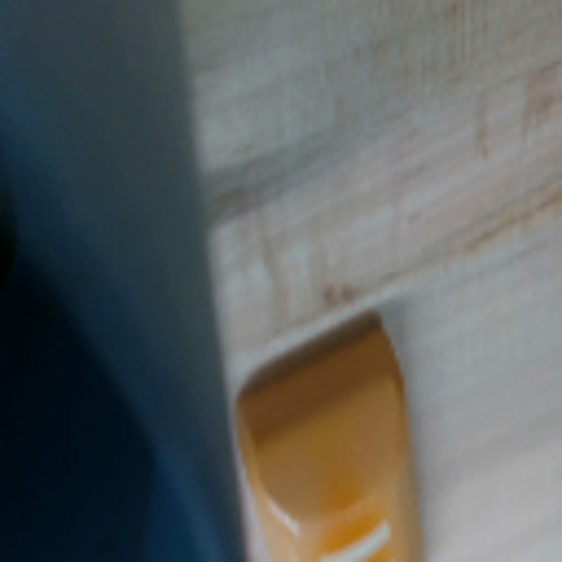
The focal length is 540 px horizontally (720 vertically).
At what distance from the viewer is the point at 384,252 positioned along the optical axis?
141mm

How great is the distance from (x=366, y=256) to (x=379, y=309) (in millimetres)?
15

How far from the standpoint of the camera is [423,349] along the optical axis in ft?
0.529

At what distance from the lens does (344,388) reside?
0.148 m

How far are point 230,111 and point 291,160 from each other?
0.055 feet

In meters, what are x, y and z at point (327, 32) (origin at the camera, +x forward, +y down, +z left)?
(0.114, -0.039, -0.009)

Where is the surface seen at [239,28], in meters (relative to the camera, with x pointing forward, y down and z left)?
(0.110, -0.038, 0.009)

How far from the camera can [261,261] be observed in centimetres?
13.3

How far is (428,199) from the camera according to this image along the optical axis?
137 mm

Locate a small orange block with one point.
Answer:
(331, 450)

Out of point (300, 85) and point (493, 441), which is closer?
point (300, 85)

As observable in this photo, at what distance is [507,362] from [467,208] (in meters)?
0.053

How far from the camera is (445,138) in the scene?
130 millimetres

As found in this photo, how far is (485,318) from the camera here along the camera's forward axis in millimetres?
163

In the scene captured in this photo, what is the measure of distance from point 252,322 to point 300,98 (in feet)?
0.146

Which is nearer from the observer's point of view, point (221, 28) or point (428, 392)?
point (221, 28)

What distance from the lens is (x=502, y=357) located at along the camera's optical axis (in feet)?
0.567

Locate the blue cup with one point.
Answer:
[90, 287]
